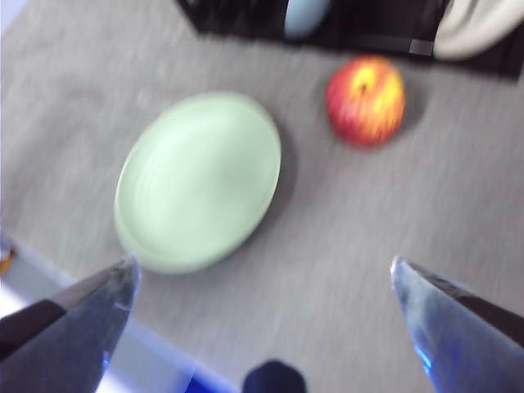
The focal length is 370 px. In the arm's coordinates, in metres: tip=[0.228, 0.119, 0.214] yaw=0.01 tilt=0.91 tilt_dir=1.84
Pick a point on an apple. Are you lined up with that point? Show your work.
Apple: pixel (364, 92)
Going straight down, the gripper lands at: (342, 341)
Error right in the image ≈ 0.045 m
Error up in the image ≈ 0.193 m
Image right, in the arm's axes = (cos(yaw), sin(yaw)) = (cos(0.01), sin(0.01)) = (1.000, 0.010)
Image up, in the arm's axes = (-sin(yaw), cos(yaw)) = (-0.010, 1.000)
Move = error right × image right + error up × image up = 0.045 × (1.000, 0.010) + 0.193 × (-0.010, 1.000) = (0.043, 0.193) m
Target = tip + move = (0.228, 0.119) + (0.043, 0.193) = (0.271, 0.312) m
Distance to move = √(0.043² + 0.193²) = 0.198 m
Lined up (within 0.02 m)? 0.198 ≥ 0.02, so no
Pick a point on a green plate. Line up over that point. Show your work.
Green plate: pixel (199, 176)
Going straight down, the gripper lands at: (342, 341)
Error right in the image ≈ -0.150 m
Error up in the image ≈ 0.184 m
Image right, in the arm's axes = (cos(yaw), sin(yaw)) = (cos(0.01), sin(0.01)) = (1.000, 0.010)
Image up, in the arm's axes = (-sin(yaw), cos(yaw)) = (-0.010, 1.000)
Move = error right × image right + error up × image up = -0.150 × (1.000, 0.010) + 0.184 × (-0.010, 1.000) = (-0.152, 0.182) m
Target = tip + move = (0.228, 0.119) + (-0.152, 0.182) = (0.076, 0.301) m
Distance to move = √((-0.152)² + 0.182²) = 0.237 m
Lined up before the move (within 0.02 m)? 0.237 ≥ 0.02, so no
